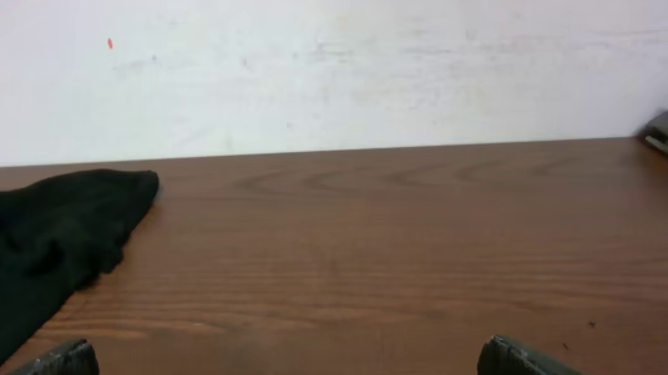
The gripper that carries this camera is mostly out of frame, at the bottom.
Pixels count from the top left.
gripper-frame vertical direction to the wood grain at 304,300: down
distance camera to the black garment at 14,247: 37.4 cm
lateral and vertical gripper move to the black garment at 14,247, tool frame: left 25.7 cm and down 12.0 cm
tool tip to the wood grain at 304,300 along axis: 21.1 cm
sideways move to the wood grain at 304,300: right 1.3 cm
